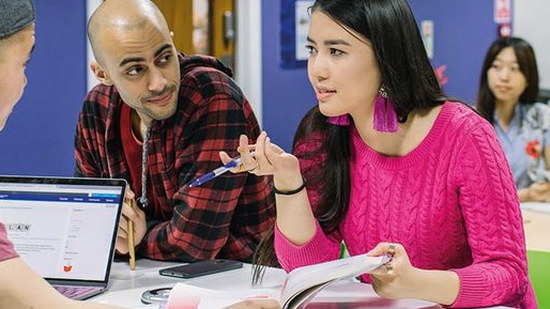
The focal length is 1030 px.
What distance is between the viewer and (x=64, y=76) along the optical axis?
513 cm

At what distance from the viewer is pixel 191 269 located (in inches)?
103

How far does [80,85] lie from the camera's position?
5205 millimetres

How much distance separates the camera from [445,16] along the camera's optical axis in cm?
683

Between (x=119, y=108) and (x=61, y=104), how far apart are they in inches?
89.2

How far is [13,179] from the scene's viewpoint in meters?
2.54

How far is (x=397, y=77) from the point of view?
2406 mm

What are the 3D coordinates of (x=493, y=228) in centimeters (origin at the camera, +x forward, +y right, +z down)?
(231, 49, 16)

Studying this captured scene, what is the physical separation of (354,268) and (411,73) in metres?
0.63

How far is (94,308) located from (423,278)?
714mm

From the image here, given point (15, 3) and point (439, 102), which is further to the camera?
point (439, 102)

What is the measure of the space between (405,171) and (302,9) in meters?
3.81

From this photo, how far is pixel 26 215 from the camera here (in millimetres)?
2496

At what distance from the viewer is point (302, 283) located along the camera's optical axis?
202 centimetres

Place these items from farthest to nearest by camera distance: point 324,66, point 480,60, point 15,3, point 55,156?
point 480,60 → point 55,156 → point 324,66 → point 15,3

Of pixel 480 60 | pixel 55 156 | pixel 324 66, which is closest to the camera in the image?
pixel 324 66

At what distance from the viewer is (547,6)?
723cm

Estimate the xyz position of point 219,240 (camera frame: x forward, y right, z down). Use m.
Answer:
(2.75, -0.15, 0.23)

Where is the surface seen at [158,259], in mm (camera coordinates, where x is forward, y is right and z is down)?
(2761, -311, 281)

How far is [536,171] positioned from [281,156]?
2645mm

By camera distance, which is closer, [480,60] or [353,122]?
[353,122]

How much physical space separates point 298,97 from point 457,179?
12.7ft

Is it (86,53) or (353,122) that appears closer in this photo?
(353,122)
